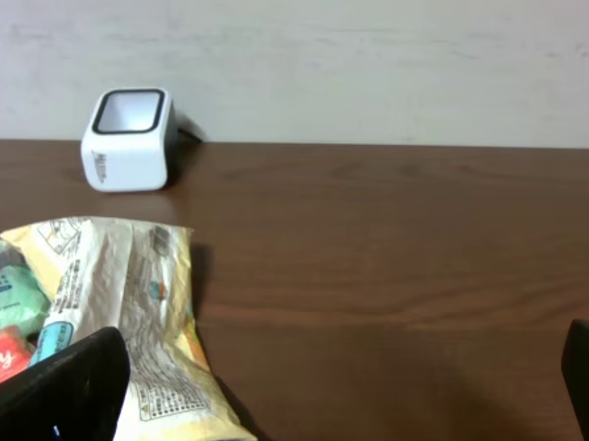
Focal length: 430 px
the packet at (110, 262) left-right relation to gripper - left
fingertips to the packet at (110, 262) along approach axis - 6 inches
